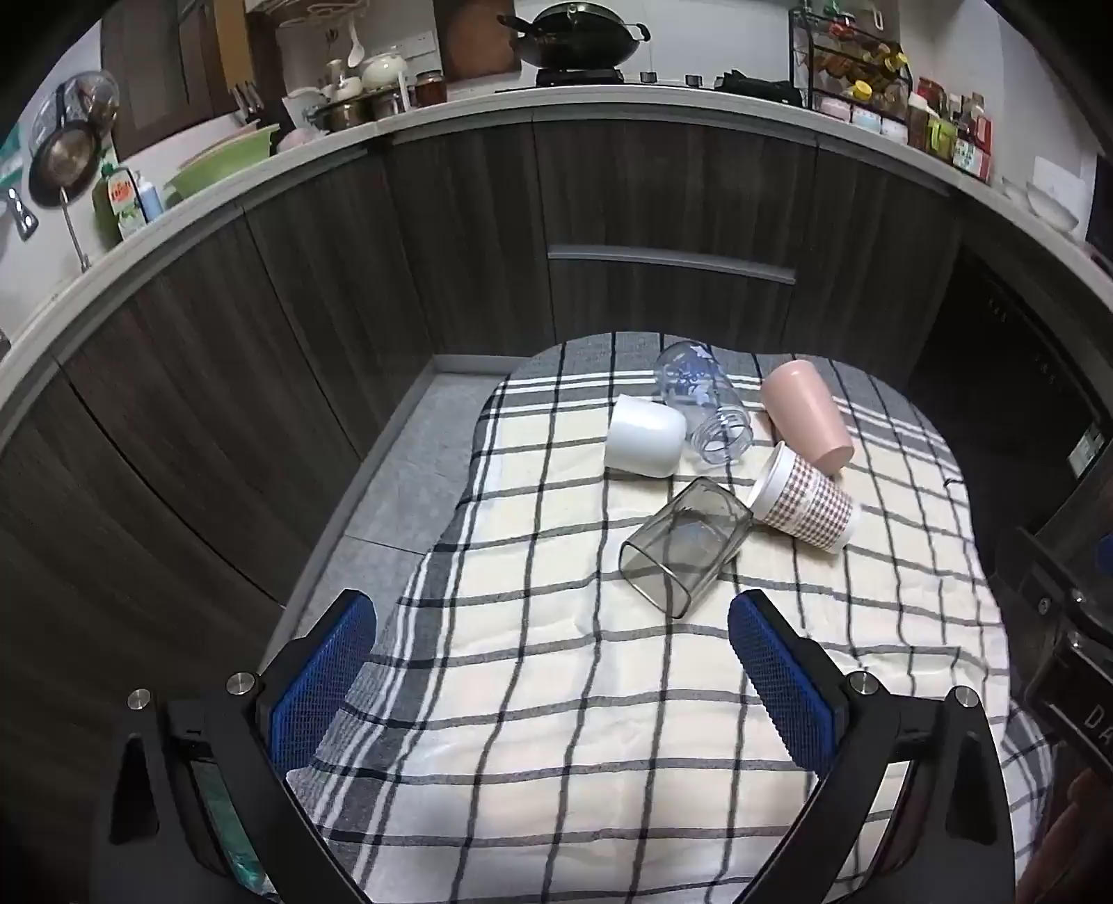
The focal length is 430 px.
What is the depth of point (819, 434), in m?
0.347
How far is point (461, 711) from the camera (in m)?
0.270
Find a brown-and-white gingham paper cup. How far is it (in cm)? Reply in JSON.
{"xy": [794, 497], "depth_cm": 30.3}
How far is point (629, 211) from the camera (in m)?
0.803
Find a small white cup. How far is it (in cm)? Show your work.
Pixel: (647, 431)
Endpoints: (608, 428), (682, 446)
Span in pixels = sqrt((682 - 608)^2 + (446 - 428)^2) = 76 px
Real span ≈ 6.6 cm
Depth = focal length * real span / span in pixels = 430 * 6.6 / 76 = 37.3 cm
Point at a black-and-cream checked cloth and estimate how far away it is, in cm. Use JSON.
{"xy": [531, 739], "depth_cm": 25.5}
